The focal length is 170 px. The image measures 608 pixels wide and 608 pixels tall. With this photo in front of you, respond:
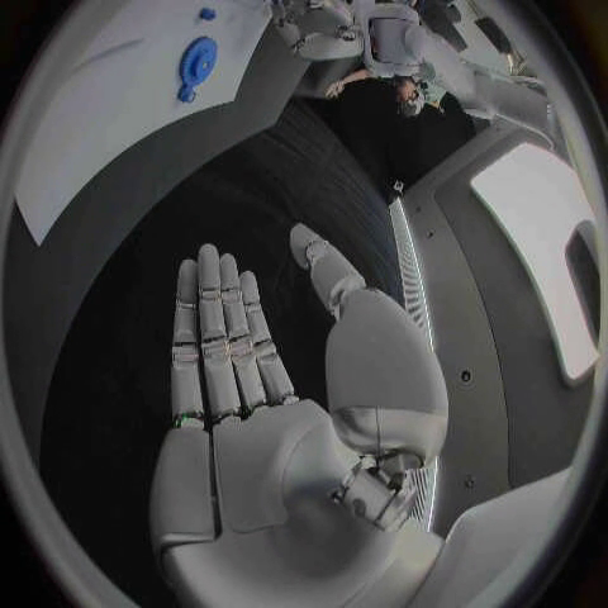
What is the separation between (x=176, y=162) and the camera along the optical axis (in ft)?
0.752

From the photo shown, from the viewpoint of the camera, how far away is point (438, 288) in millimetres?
2034
